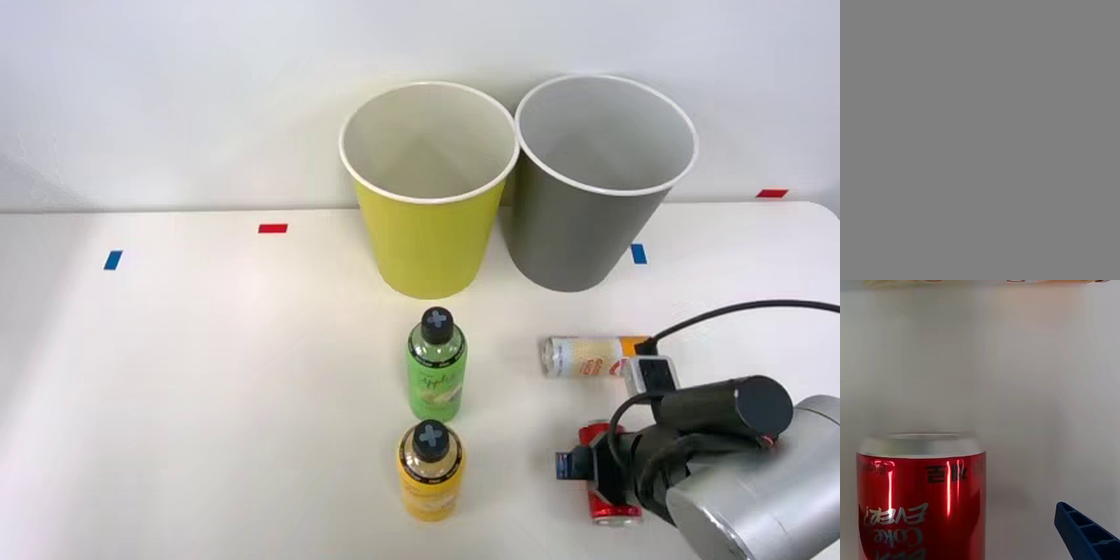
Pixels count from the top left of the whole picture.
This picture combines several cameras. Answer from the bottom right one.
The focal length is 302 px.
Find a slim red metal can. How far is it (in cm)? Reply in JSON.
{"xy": [921, 549], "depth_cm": 10.1}
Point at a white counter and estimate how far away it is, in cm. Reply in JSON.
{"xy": [1014, 380], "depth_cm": 15.0}
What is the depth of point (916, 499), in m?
0.100
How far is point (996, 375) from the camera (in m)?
0.150
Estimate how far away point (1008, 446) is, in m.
0.152
